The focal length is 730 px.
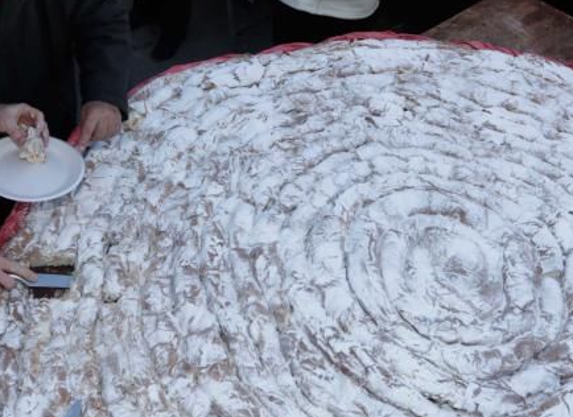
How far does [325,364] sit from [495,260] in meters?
0.45

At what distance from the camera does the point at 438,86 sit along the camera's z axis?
6.17ft

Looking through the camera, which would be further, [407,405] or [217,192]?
[217,192]

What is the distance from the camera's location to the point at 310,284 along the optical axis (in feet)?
4.89

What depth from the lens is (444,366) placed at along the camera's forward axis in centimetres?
140

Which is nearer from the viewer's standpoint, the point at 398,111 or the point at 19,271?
the point at 19,271

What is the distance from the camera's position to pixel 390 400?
1.34 m

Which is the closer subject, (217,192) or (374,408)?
(374,408)

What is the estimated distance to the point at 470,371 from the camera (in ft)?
4.57

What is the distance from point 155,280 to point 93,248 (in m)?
0.16

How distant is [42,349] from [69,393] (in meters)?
0.11

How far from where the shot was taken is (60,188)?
1541 mm

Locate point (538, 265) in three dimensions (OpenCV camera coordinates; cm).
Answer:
(54, 12, 156)

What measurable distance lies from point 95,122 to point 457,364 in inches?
38.7

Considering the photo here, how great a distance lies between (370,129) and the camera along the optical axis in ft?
5.83

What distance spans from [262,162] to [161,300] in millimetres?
406

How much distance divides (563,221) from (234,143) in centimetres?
78

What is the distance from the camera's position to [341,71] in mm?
1918

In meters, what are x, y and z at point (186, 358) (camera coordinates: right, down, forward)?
(-0.18, 0.27, 1.39)

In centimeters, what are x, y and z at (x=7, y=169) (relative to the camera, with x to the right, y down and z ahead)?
(-59, -9, 156)

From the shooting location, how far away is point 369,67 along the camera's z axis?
1.94 metres
